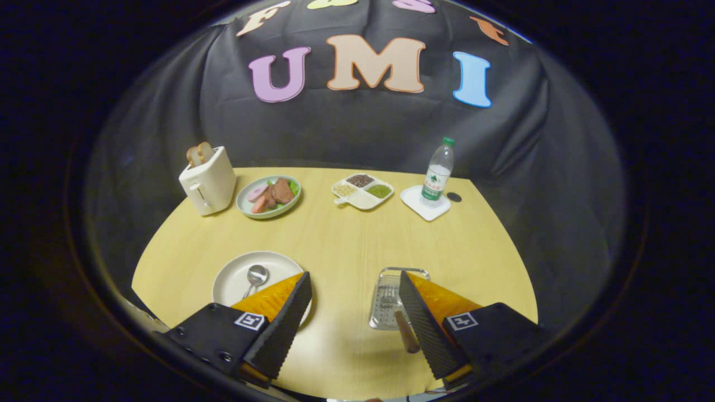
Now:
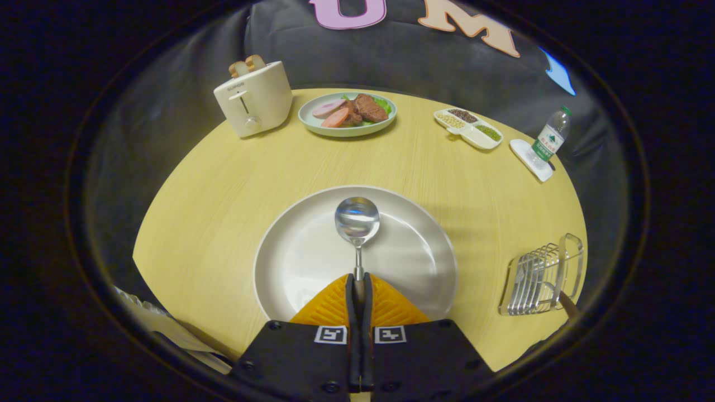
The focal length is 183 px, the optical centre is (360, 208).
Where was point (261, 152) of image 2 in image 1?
[215, 229]
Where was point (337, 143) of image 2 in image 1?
[260, 223]
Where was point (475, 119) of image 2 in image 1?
[370, 181]
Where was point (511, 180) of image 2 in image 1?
[391, 228]
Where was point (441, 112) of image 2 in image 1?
[339, 183]
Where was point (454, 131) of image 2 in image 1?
[341, 201]
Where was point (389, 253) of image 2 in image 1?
hidden
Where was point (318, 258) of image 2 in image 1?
[246, 293]
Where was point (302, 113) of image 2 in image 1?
[239, 200]
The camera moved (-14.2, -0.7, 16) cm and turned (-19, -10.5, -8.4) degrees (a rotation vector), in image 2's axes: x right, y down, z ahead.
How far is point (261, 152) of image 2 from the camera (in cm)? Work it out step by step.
In image 1: (215, 229)
Lens distortion: too large to triangulate
Estimated depth ~ 31.5 cm
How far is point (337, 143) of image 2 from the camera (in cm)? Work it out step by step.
In image 1: (260, 223)
Lens distortion: too large to triangulate
Estimated depth ~ 31.8 cm
